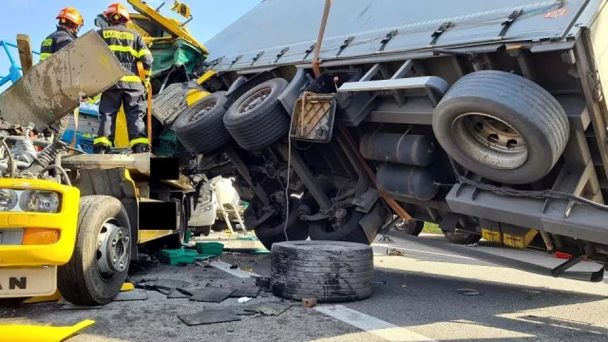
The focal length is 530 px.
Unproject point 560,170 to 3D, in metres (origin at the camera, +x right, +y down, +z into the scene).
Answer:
(1.73, 0.00, 3.62)

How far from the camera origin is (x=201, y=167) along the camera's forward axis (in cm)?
654

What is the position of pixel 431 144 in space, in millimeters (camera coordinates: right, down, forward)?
(1025, -210, 4289)

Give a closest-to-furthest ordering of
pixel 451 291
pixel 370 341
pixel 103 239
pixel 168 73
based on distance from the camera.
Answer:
pixel 370 341, pixel 103 239, pixel 451 291, pixel 168 73

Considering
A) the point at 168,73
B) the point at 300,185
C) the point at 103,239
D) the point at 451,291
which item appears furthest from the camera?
the point at 168,73

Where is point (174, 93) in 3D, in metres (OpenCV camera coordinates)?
(-1.61, -0.96, 6.63)

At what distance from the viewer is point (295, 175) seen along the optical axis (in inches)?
229

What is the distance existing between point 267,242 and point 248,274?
4.62 ft

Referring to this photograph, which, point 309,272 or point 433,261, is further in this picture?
point 433,261

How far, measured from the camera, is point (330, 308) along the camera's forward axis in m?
3.76

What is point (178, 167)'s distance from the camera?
6.11 metres

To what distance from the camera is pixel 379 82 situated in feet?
13.8

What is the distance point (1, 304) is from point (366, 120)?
10.2 ft

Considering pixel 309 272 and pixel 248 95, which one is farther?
pixel 248 95

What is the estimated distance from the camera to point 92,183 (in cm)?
423

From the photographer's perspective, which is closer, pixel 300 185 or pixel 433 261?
pixel 300 185

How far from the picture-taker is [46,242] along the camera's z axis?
2877 millimetres

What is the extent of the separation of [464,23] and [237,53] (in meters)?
3.30

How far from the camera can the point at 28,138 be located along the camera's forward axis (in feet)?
11.7

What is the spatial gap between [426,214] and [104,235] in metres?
2.85

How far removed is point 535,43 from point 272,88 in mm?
2563

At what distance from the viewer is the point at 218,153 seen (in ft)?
19.7

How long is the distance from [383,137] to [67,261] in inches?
107
